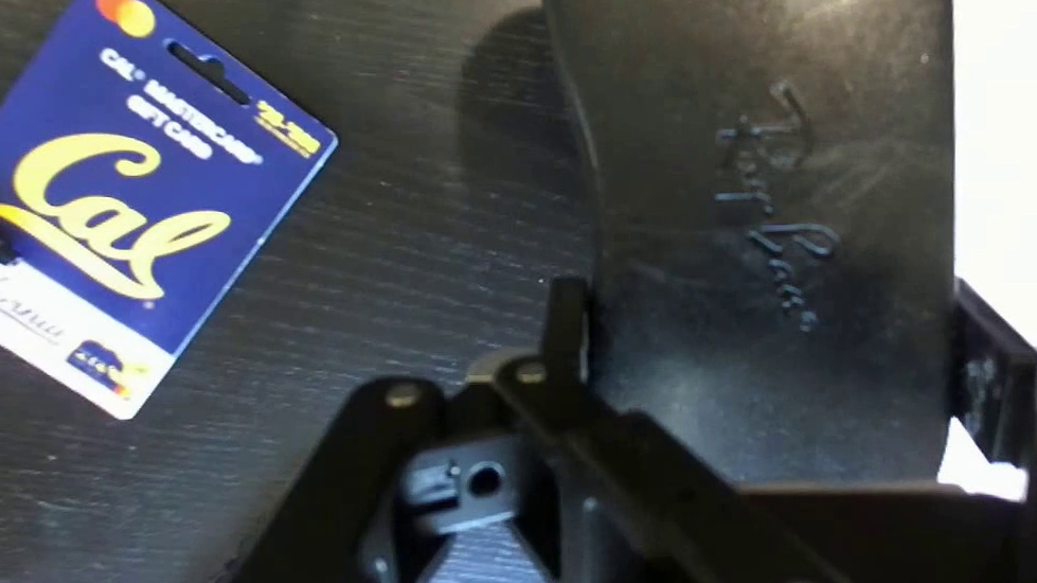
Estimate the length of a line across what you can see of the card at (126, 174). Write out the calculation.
Actual size: about 13.5 cm
Endpoints: (0, 345), (221, 48)
Apparent size = sqrt((221 - 0)^2 + (345 - 48)^2) = 370 px
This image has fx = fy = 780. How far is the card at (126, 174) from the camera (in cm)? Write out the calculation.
Depth = focal length * actual size / apparent size = 780 * 13.5 / 370 = 28.5 cm
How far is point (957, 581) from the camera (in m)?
0.082
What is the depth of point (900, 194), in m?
0.139
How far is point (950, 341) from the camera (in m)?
0.147
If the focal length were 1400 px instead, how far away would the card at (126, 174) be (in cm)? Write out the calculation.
Depth = focal length * actual size / apparent size = 1400 * 13.5 / 370 = 51.1 cm
